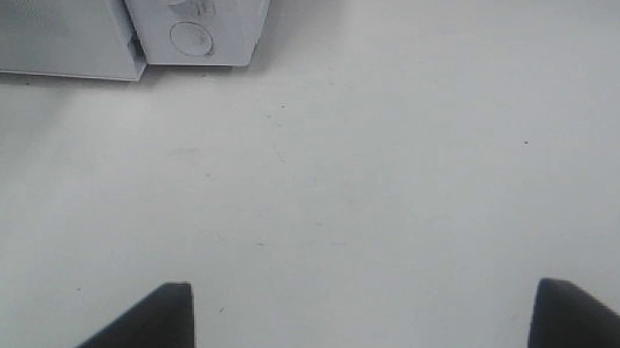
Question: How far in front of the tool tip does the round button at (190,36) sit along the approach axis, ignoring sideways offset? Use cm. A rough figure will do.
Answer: 41 cm

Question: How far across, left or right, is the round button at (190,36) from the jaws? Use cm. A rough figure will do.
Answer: 14 cm to the left

